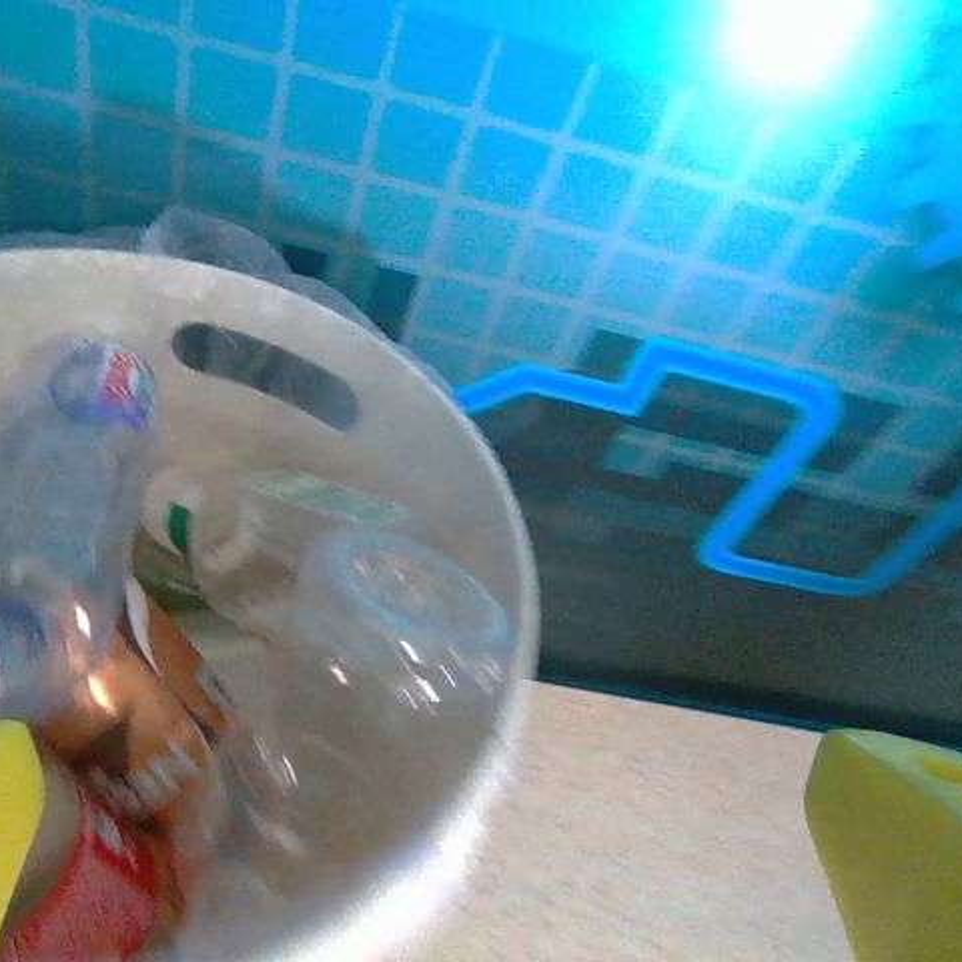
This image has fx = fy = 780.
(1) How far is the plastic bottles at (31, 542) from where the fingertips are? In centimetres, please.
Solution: 17.0cm away.
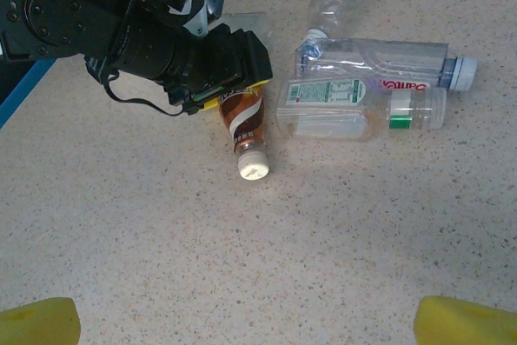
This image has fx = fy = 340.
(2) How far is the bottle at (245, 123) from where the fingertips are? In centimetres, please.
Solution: 30.0cm away.
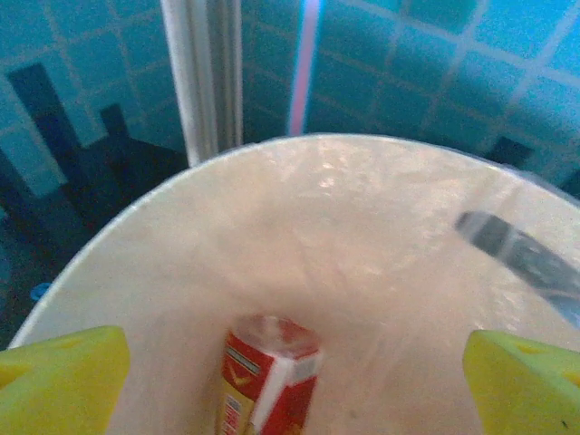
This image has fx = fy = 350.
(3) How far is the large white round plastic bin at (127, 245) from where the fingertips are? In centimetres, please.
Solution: 8.0cm away.
